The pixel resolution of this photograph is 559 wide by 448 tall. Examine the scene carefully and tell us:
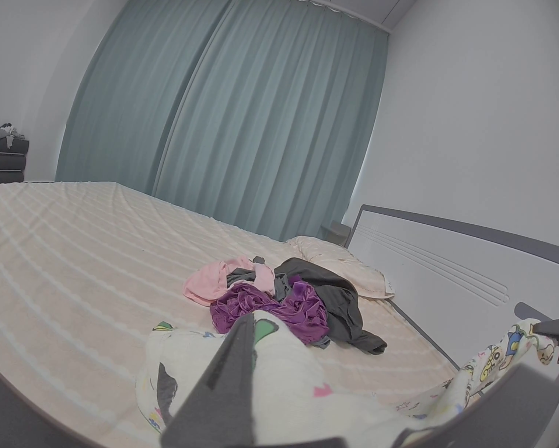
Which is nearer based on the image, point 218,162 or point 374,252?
point 374,252

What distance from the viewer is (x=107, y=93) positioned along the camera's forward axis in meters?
1.271

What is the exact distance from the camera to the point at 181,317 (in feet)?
1.150

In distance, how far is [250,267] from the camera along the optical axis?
1.877 feet

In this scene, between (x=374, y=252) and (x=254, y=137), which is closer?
(x=374, y=252)

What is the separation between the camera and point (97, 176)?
1413mm

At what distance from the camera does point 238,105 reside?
1464 mm

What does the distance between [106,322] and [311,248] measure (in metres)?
0.994

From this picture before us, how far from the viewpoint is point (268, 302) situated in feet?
1.400

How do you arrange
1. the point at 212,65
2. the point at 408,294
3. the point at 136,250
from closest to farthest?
the point at 136,250
the point at 408,294
the point at 212,65

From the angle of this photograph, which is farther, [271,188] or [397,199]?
[271,188]

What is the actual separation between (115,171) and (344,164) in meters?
2.231

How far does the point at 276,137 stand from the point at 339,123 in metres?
0.612

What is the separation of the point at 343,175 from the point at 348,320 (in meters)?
1.480

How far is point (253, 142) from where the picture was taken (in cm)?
153.7

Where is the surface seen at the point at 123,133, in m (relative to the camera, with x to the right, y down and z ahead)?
(-1.501, -0.889, 1.379)

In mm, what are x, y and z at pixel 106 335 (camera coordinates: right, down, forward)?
(-283, 193, 214)

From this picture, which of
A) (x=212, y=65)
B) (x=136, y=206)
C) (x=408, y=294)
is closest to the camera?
(x=408, y=294)

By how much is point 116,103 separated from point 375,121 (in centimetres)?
259.8

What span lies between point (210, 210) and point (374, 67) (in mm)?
2170

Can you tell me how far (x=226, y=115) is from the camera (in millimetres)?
1479

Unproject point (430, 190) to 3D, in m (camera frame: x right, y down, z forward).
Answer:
(0.753, -0.158, 0.818)

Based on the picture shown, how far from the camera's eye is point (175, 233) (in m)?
0.776
